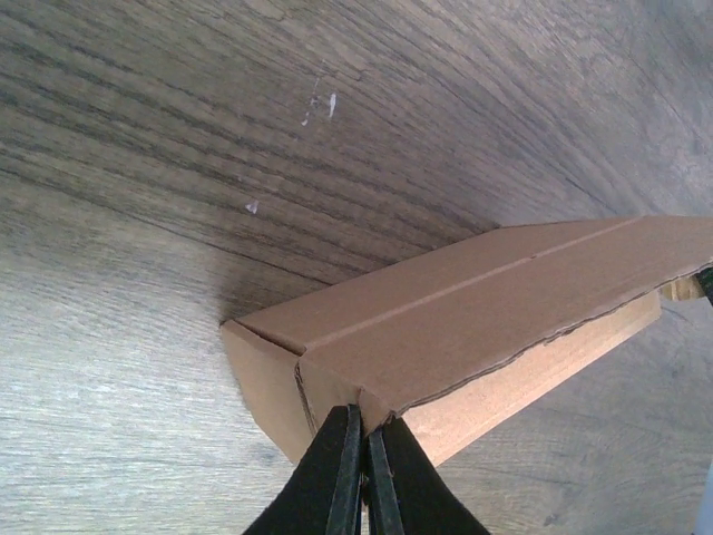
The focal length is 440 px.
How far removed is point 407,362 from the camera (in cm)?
10.2

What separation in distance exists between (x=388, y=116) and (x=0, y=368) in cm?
19.9

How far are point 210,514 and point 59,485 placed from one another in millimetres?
66

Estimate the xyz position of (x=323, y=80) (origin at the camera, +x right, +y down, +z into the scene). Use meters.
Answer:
(-0.018, -0.090, 0.207)

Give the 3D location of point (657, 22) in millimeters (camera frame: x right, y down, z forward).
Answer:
(237, -198, 345)

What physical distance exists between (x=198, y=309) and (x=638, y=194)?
36.0 cm

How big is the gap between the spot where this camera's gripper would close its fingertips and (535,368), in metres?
0.071

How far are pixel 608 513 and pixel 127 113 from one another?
19.71 inches

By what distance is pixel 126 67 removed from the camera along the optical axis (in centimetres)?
16.5

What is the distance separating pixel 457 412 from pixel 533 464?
260 mm

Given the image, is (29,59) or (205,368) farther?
(205,368)

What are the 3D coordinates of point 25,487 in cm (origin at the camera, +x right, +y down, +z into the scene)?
(-12.9, 8.3, 16.6)

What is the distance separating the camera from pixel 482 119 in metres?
0.262

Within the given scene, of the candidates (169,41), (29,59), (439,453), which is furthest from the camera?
(169,41)

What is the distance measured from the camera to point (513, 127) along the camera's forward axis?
0.276m

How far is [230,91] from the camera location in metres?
0.185

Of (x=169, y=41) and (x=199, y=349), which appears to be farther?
(x=199, y=349)

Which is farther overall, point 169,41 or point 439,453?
point 169,41

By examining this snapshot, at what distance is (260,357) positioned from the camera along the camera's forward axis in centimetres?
14.9

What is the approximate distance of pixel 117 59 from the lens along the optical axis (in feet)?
0.535

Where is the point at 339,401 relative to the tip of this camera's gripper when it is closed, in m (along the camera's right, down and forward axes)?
(-0.006, -0.004, 0.008)

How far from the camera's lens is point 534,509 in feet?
1.134

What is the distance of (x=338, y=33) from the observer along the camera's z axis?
207 mm

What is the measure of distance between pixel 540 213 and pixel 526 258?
5.85 inches

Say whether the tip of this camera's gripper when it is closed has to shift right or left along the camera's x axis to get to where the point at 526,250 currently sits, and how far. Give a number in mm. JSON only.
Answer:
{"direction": "right", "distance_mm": 69}

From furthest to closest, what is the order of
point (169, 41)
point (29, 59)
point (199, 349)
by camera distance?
point (199, 349) > point (169, 41) > point (29, 59)

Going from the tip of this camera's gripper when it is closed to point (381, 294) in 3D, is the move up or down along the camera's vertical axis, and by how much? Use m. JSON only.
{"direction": "up", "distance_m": 0.026}
